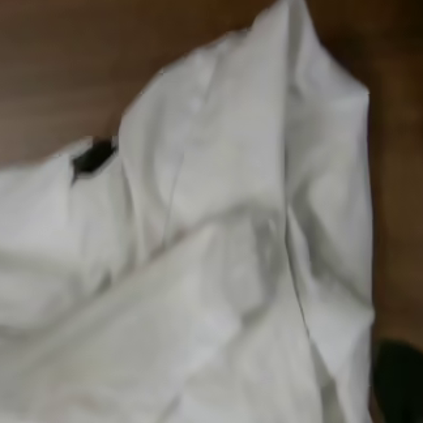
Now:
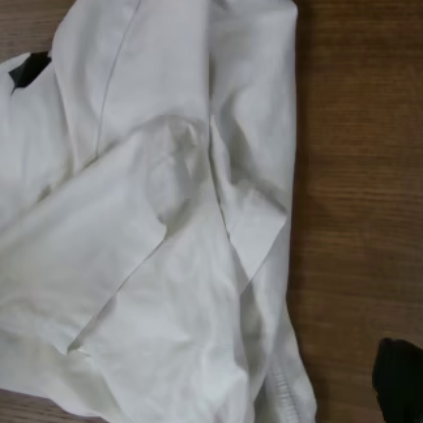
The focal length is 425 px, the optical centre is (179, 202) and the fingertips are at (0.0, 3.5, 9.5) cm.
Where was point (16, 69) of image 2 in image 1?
[78, 158]
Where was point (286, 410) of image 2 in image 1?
out of view
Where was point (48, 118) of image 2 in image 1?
[112, 205]
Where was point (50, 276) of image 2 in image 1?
[109, 372]
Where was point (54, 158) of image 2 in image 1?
[116, 245]
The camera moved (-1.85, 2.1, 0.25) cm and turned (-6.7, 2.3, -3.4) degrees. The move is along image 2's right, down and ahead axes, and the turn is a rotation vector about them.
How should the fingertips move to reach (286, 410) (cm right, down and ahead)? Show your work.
Same point in image 1: out of view, so can't triangulate
Depth ≈ 23.9 cm
Right of the camera = (x - centre x) * depth / focal length = (286 - 179) * 23.9 / 425 = 6.0 cm
Down from the camera = (y - centre y) * depth / focal length = (410 - 202) * 23.9 / 425 = 11.7 cm
Offset = (right, down, depth) - fingertips = (6.0, 11.7, 23.9) - (0.0, 3.5, 9.5) = (6.0, 8.2, 14.4) cm
Would closing now pinch that exact spot? no
